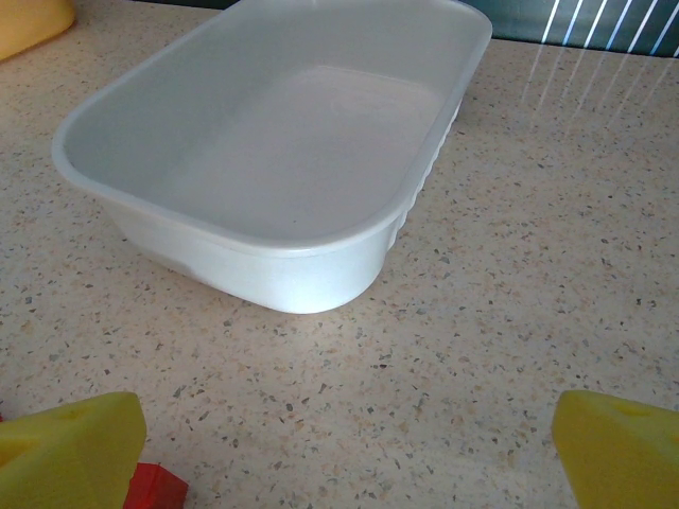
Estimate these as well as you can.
Prompt: What's the horizontal offset of the red brick @ <154, 491> from the tool tip in this view? Tell me briefly.
Response: Close to 5.9 centimetres left.

